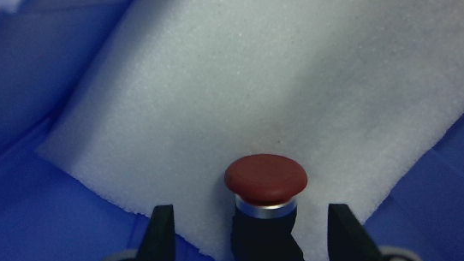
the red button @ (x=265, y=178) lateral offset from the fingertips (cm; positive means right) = 0.9
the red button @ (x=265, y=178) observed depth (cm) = 18.4
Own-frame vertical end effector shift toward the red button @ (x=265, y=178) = up
